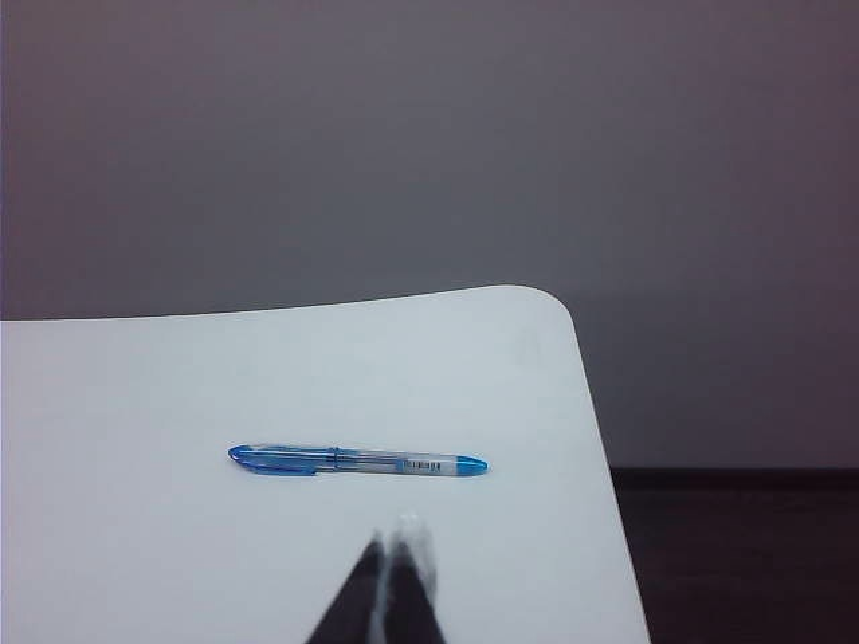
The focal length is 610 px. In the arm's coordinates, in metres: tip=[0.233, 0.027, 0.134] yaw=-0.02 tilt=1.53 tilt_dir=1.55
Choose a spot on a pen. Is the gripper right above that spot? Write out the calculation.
Pen: at (359, 463)
Where the gripper would land: below the picture
Gap right in the picture ≈ -0.054 m
Gap up in the picture ≈ 0.189 m
Picture right, in the arm's axes = (cos(yaw), sin(yaw)) = (cos(-0.02), sin(-0.02)) = (1.000, -0.020)
Picture up, in the arm's axes = (-sin(yaw), cos(yaw)) = (0.020, 1.000)
Move = gap right · picture right + gap up · picture up = -0.054 · (1.000, -0.020) + 0.189 · (0.020, 1.000) = (-0.050, 0.190) m
Target = tip + move = (0.233, 0.027) + (-0.050, 0.190) = (0.183, 0.217) m
Distance to move = √((-0.050)² + 0.190²) = 0.196 m
Lined up (within 0.02 m)? 0.196 ≥ 0.02, so no
